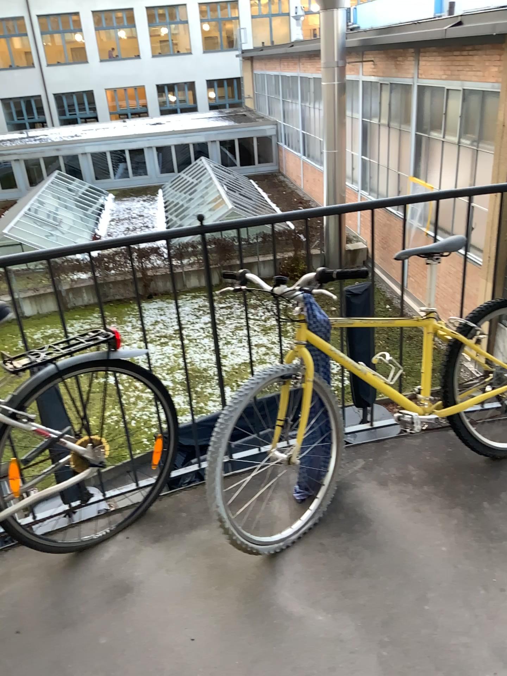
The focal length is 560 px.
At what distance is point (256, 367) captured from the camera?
1980 mm

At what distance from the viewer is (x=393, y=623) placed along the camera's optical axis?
1.63 m

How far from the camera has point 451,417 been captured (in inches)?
84.6

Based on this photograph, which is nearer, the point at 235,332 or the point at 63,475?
the point at 63,475

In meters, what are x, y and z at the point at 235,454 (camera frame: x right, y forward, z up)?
(-0.07, 2.18, -0.48)

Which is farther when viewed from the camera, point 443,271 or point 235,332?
point 443,271

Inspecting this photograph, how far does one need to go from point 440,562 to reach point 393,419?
73 cm

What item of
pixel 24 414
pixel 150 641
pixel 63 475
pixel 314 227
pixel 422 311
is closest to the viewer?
pixel 150 641

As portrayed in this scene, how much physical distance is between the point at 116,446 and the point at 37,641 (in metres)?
0.63

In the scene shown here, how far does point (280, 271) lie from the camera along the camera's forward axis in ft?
6.19

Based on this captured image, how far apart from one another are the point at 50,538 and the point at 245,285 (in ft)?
3.71

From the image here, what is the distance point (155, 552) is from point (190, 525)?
157 mm

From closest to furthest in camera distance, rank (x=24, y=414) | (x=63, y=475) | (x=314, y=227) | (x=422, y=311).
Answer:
(x=24, y=414) → (x=63, y=475) → (x=314, y=227) → (x=422, y=311)

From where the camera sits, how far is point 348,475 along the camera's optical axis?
221 cm

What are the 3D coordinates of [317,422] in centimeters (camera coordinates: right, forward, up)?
(25, 216, -35)

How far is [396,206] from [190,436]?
1.18m

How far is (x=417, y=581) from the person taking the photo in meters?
1.75

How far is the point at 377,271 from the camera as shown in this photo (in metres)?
2.18

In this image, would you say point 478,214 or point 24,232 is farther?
point 478,214

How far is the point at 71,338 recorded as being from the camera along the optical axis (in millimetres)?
1854

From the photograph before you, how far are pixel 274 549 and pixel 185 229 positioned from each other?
1.11 metres

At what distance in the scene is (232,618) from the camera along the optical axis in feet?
5.50

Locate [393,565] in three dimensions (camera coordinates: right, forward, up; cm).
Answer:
(45, 181, -76)
